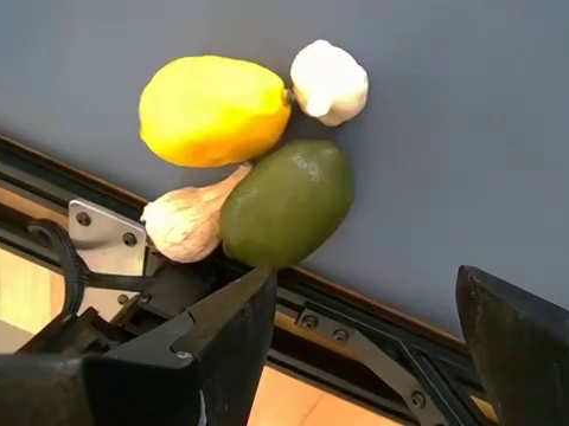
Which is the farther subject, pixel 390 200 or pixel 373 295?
pixel 373 295

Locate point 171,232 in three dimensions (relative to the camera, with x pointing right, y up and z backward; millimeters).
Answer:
(-57, -10, -202)

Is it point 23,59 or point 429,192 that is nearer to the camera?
point 429,192

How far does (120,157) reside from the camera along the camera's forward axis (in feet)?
0.78

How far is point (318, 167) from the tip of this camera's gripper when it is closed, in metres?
0.07

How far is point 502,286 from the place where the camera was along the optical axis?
8.2 centimetres

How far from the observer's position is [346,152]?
0.20 meters

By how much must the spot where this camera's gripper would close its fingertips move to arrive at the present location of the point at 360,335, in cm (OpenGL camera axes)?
(2.5, -5.2, -11.3)

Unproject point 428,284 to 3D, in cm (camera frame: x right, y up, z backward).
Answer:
(8.8, -4.4, -22.6)

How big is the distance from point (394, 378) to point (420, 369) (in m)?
0.02

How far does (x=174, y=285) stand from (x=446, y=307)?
15.0 centimetres

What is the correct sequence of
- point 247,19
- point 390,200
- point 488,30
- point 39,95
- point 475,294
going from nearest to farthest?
point 475,294, point 488,30, point 247,19, point 390,200, point 39,95

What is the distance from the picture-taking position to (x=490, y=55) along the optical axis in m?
0.16

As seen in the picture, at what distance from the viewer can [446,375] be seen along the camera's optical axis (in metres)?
0.21

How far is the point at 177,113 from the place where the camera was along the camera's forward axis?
0.540 ft

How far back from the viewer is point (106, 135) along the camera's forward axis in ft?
0.76

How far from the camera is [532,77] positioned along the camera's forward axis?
0.16 m

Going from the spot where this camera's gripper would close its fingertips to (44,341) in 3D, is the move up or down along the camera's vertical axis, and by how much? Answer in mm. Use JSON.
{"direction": "down", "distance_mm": 31}

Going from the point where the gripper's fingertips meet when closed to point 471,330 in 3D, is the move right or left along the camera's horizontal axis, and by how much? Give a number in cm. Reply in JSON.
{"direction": "right", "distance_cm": 2.1}

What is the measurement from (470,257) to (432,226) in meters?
0.03

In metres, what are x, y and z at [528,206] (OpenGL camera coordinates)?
(0.125, 0.003, -0.185)

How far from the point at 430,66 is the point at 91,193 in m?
0.20

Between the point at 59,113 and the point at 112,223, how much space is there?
7.0cm

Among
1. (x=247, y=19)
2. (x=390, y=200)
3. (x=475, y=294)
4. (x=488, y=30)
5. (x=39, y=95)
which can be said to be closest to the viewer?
(x=475, y=294)

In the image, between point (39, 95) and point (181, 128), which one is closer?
point (181, 128)

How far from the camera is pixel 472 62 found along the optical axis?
0.16 m

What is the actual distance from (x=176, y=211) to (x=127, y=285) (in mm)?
50
